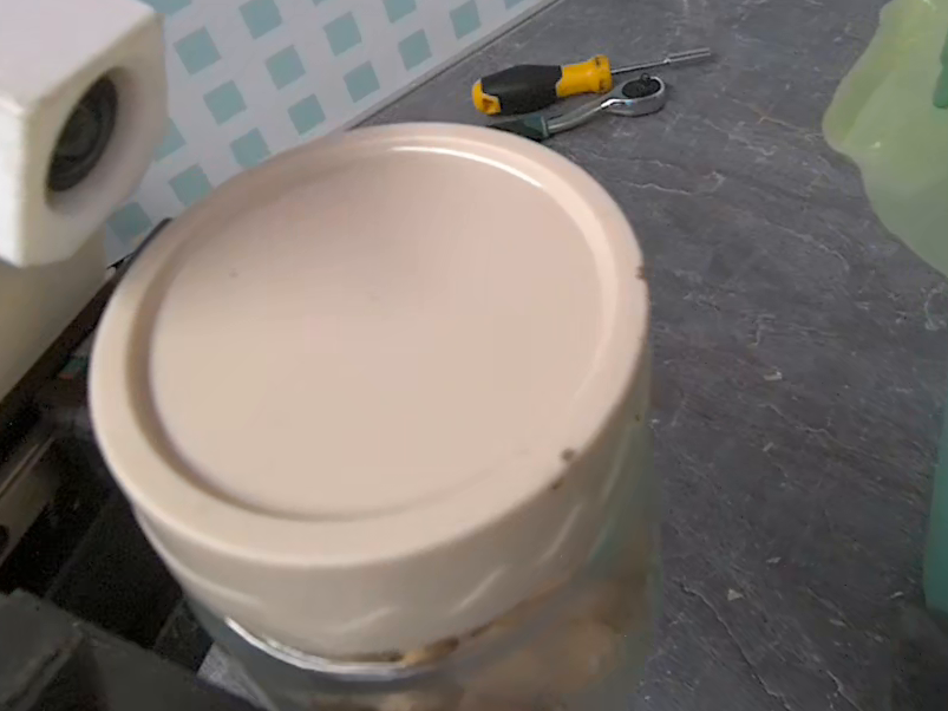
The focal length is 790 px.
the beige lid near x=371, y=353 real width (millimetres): 72
